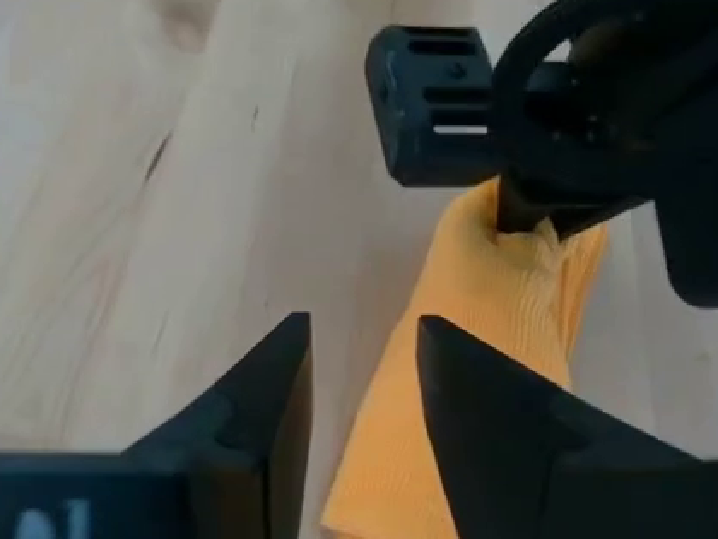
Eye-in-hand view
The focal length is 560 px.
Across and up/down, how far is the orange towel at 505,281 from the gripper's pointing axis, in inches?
2.8 in to the right, 1.3 in down
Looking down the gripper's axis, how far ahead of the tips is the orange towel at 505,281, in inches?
4.4 in
